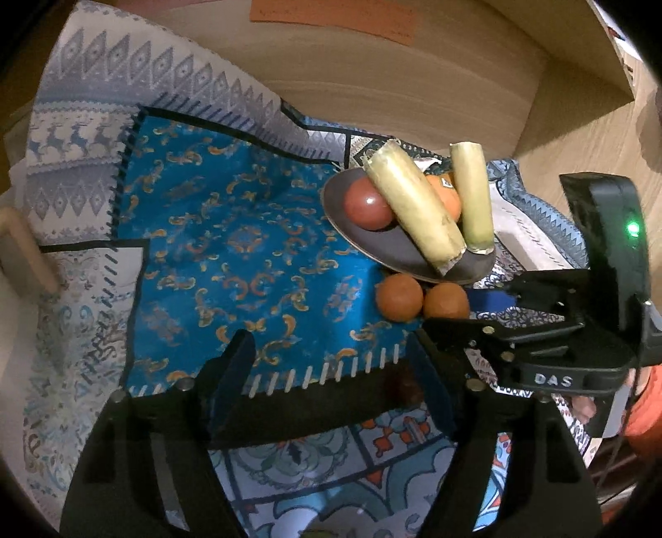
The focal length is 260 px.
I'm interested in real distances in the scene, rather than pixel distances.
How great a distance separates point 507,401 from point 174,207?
0.255m

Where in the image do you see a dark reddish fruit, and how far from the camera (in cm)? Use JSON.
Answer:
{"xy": [404, 387], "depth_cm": 13.9}

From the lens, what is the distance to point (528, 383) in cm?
8.3

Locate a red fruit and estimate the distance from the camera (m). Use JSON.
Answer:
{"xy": [366, 205], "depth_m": 0.208}

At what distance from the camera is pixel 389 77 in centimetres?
26.9

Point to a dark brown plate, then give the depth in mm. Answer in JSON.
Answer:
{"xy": [389, 248], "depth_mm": 222}

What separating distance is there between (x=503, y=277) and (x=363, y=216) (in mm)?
164

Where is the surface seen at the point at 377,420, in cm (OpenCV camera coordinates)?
(2.6, 8.6, 12.2)

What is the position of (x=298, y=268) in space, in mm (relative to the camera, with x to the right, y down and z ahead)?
(-25, 2, 200)

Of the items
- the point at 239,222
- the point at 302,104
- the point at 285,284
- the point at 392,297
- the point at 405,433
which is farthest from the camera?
the point at 302,104

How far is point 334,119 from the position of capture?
303mm

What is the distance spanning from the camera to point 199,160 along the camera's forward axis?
177 millimetres

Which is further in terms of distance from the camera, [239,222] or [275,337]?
[239,222]

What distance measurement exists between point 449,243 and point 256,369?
0.161 meters

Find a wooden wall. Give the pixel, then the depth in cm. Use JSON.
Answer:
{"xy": [372, 83], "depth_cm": 27.2}

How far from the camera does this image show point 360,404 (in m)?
0.128

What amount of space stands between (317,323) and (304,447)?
84mm

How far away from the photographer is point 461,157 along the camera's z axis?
202 mm

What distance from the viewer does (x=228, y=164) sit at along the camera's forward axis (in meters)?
0.197

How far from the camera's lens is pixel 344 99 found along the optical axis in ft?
0.929

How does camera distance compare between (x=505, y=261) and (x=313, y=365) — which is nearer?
(x=313, y=365)
